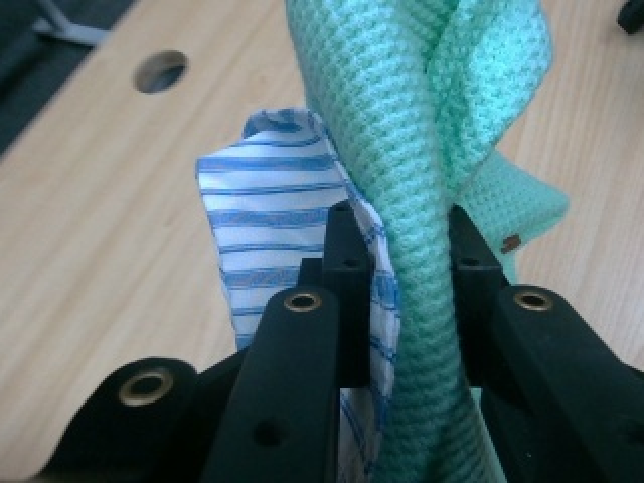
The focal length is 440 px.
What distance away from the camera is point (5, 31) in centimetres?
167.4

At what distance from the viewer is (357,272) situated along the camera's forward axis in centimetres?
8.1

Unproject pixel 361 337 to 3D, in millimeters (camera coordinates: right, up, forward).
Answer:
(8, -18, 83)

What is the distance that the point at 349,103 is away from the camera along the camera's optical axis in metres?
0.084

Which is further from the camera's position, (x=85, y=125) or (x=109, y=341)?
(x=85, y=125)

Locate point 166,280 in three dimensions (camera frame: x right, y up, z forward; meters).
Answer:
(-0.101, -0.026, 0.295)

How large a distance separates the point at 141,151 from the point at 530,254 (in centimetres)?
29.0

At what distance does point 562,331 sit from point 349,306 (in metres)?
0.037

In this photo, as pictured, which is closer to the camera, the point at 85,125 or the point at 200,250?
the point at 200,250

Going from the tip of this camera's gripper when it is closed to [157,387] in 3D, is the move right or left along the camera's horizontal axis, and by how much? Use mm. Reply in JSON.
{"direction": "left", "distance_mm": 43}

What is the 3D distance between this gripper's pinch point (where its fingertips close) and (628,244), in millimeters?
190

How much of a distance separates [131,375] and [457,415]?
0.058 metres

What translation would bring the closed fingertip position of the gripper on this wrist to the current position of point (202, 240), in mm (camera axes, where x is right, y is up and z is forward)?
(-99, 3, 190)

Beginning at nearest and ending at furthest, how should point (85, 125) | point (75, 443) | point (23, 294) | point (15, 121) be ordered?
1. point (75, 443)
2. point (23, 294)
3. point (85, 125)
4. point (15, 121)

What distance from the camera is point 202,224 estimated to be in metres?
0.306

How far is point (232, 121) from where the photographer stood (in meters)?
0.340

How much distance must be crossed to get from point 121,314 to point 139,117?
16.6cm

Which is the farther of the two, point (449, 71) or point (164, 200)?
point (164, 200)

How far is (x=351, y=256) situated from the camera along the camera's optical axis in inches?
3.34

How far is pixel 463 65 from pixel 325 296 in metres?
0.061

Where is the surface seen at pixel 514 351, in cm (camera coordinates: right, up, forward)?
(3.0, -1.7, 6.5)

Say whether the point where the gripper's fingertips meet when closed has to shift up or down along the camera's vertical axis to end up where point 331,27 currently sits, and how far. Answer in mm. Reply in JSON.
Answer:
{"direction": "up", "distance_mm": 43}

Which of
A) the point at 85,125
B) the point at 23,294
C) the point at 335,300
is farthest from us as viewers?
the point at 85,125

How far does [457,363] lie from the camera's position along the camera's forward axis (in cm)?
8.2

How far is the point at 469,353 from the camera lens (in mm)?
83

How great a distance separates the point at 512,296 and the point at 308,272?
4.0 cm

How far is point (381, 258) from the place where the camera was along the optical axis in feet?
0.264
